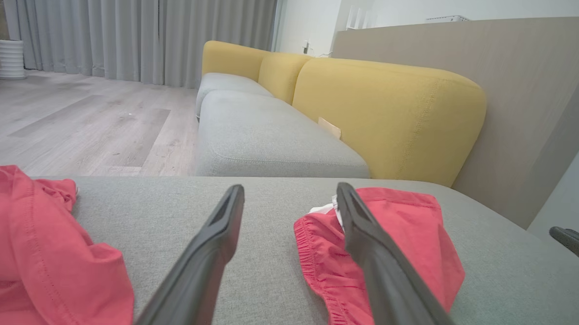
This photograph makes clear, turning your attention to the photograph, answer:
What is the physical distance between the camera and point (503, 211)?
0.76m

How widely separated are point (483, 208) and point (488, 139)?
1.211 feet

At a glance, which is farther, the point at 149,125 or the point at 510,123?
the point at 149,125

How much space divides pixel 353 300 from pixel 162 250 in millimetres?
212

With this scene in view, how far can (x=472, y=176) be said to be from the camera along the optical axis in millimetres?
853

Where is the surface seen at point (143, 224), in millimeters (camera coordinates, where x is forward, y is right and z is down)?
(297, -185, 78)

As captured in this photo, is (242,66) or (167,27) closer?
(242,66)

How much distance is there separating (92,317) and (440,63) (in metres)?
1.27

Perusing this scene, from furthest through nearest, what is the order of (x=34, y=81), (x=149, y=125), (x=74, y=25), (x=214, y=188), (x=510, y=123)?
1. (x=74, y=25)
2. (x=34, y=81)
3. (x=149, y=125)
4. (x=510, y=123)
5. (x=214, y=188)

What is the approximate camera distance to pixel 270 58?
7.824 feet

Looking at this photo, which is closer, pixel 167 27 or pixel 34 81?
pixel 34 81

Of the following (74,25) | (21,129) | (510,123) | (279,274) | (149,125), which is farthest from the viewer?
(74,25)

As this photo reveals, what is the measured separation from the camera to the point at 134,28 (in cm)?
295.4

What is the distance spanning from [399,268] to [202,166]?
27.13 inches

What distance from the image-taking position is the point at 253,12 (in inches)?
130.86

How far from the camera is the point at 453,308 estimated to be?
0.27m

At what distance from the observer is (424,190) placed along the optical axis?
1.980 feet

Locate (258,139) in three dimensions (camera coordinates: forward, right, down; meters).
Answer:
(0.760, -0.099, -0.072)

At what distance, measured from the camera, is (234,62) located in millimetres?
2690

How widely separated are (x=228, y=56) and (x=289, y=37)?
0.74 meters

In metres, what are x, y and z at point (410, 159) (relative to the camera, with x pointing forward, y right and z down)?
(0.780, 0.395, -0.009)

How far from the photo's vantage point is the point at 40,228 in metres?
0.19

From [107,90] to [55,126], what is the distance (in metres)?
1.29
